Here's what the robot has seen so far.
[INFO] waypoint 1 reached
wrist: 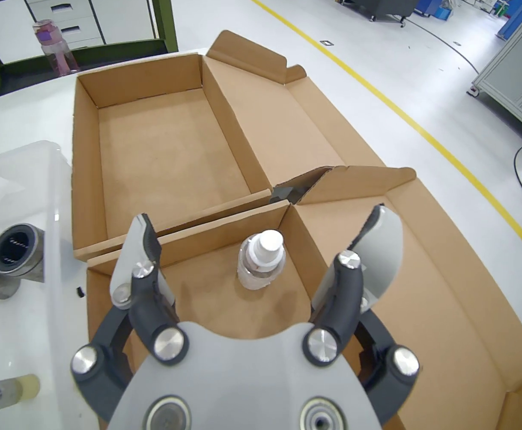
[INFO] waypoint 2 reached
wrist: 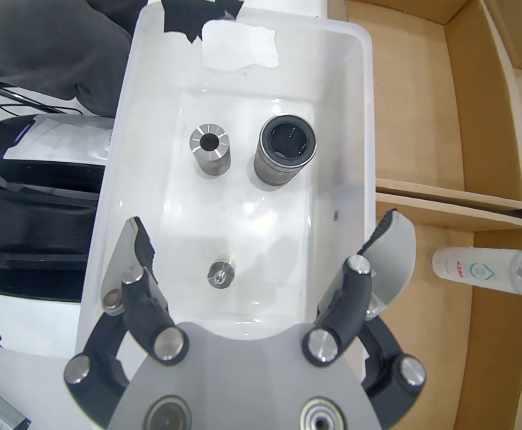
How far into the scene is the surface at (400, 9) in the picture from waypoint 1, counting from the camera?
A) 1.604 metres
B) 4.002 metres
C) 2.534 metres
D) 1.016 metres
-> C
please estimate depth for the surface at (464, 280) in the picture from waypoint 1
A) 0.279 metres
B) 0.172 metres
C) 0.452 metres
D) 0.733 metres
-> A
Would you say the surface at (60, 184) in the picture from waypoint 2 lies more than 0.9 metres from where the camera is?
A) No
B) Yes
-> A
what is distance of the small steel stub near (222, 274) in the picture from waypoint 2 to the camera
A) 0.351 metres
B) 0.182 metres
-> B
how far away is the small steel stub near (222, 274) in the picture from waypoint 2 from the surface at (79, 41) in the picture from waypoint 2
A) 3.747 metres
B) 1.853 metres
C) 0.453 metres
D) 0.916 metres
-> C
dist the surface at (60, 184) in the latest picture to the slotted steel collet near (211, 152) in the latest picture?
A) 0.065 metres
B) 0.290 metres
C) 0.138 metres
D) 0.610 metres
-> D
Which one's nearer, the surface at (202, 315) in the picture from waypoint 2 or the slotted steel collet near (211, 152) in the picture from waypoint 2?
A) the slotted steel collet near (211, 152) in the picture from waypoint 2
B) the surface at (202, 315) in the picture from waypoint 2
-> A
